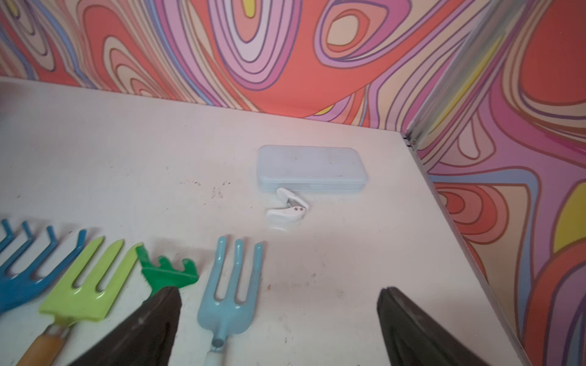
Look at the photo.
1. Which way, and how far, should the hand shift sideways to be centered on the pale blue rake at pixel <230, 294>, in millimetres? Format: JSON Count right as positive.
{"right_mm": -68}
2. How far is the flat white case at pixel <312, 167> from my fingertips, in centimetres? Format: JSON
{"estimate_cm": 29.7}
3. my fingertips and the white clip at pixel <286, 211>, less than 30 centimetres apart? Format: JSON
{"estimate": true}
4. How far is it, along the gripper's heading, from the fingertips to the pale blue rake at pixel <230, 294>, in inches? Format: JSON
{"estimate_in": 4.1}
